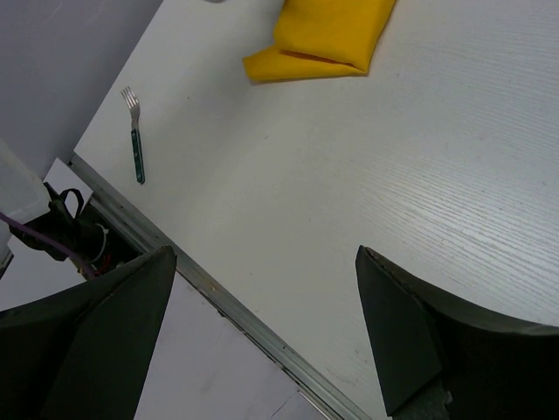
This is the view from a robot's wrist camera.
what is distance of the fork at x=135, y=149 to the camera
(1) 1.572 m
(2) 0.618 m
(3) 0.985 m

(2) 0.618 m

distance camera pixel x=492, y=269
(1) 0.313 m
(2) 0.140 m
(3) 0.209 m
(4) 0.093 m

(1) 0.313 m

i need the depth for pixel x=437, y=212
(1) 0.349 m
(2) 1.401 m
(3) 0.699 m

(1) 0.349 m

Next, the distance between pixel x=273, y=248 and the fork at x=135, y=149.
(1) 0.164 m
(2) 0.076 m
(3) 0.354 m

(3) 0.354 m

